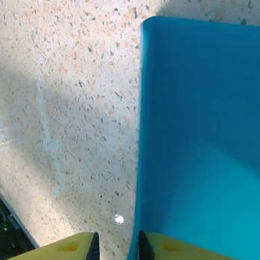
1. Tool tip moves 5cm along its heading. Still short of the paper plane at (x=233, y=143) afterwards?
Nope.
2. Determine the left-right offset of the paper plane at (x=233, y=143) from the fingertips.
Right 0.041m.
